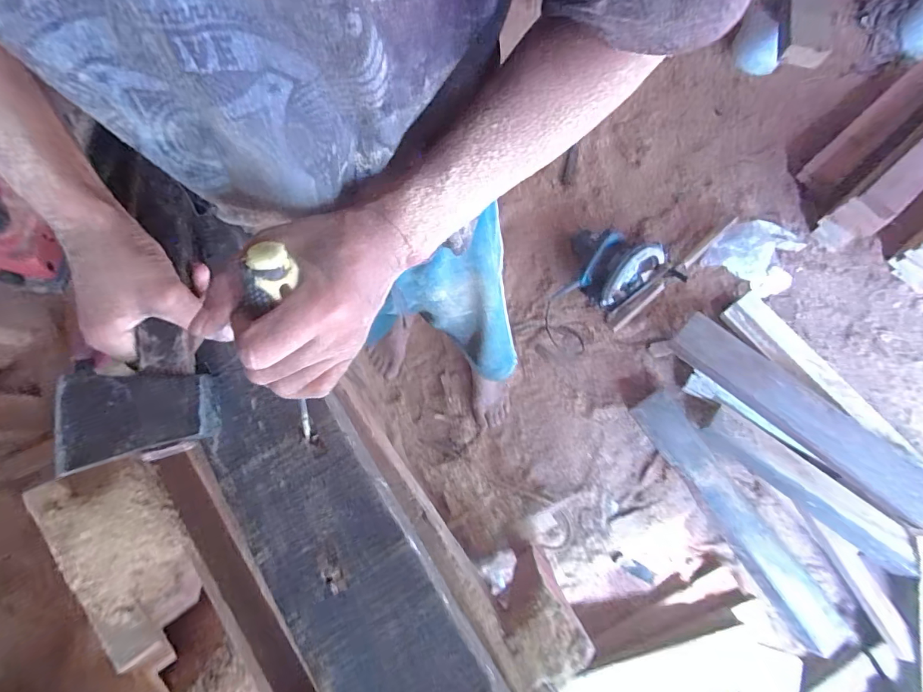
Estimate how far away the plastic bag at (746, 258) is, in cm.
124.3
